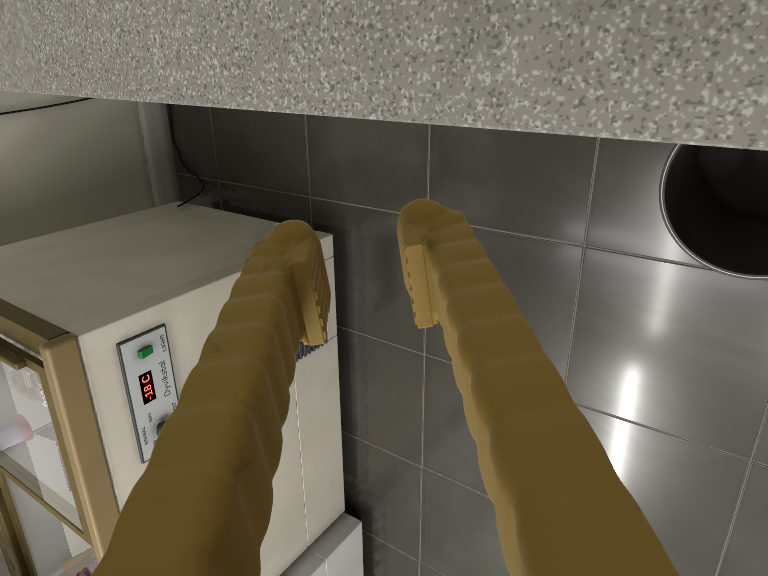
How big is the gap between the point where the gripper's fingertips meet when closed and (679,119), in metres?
0.185

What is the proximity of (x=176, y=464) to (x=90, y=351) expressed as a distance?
1098mm

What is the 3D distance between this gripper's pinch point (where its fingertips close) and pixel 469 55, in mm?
180

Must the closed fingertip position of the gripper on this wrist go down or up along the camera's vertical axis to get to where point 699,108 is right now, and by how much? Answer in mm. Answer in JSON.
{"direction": "up", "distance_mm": 79}

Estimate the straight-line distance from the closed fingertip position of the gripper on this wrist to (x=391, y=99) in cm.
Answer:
19.1

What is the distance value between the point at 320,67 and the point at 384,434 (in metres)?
1.574

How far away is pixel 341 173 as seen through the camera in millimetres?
1602

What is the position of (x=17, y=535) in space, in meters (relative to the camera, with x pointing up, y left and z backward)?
(-0.691, 1.023, -1.608)

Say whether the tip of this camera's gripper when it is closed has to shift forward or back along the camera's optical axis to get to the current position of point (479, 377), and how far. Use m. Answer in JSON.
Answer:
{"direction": "back", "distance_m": 0.115}

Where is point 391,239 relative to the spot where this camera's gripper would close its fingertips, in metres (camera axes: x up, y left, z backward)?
(0.122, -0.029, -1.344)

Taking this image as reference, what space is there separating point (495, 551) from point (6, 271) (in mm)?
1530

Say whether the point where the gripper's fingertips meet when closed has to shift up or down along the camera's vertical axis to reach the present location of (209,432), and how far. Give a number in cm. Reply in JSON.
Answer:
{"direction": "down", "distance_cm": 3.9}

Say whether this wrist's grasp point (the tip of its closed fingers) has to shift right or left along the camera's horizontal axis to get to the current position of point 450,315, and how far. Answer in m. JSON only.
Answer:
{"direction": "right", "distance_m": 0.026}

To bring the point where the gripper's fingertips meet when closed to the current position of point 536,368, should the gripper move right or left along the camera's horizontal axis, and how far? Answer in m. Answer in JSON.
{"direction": "right", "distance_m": 0.039}

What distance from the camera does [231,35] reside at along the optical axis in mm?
448

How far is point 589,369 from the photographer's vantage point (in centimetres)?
136.5

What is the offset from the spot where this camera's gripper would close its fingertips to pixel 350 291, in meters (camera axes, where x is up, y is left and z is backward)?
(-0.021, 0.092, -1.497)

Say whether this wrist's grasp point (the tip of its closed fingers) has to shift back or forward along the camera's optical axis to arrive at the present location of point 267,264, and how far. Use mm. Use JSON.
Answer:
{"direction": "back", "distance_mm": 29}

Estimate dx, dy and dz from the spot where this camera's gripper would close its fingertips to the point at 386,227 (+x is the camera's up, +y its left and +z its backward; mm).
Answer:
(155, -15, -1340)

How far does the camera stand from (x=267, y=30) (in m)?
0.426
